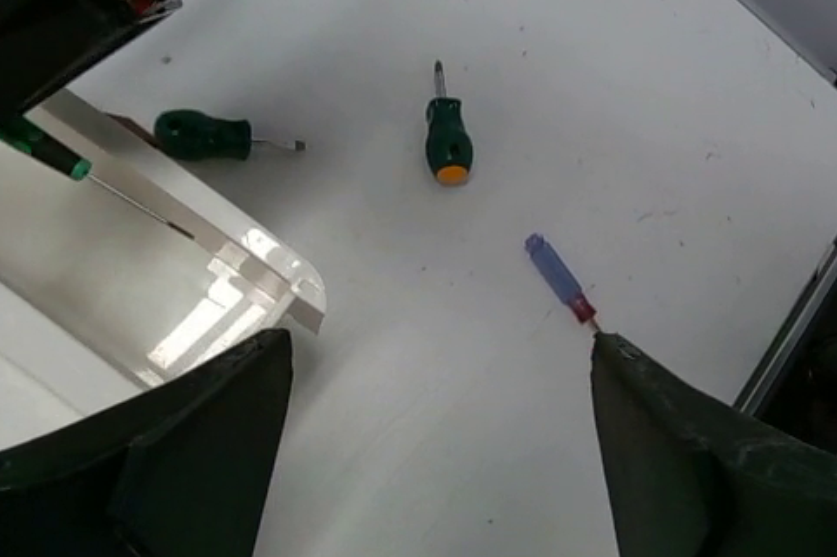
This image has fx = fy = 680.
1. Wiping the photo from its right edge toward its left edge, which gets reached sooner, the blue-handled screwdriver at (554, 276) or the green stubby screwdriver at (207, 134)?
The blue-handled screwdriver
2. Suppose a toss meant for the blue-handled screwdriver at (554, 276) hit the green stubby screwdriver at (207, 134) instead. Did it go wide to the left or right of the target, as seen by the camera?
Left
